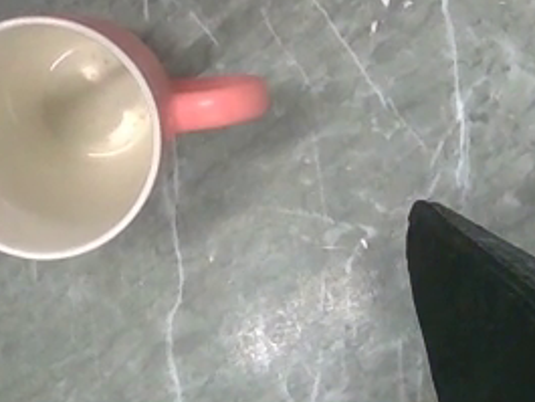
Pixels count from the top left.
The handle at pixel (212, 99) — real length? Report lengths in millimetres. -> ~36 millimetres
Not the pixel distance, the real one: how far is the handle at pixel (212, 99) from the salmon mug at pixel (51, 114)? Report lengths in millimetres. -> ~122 millimetres
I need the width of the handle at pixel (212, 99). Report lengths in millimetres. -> ~17 millimetres
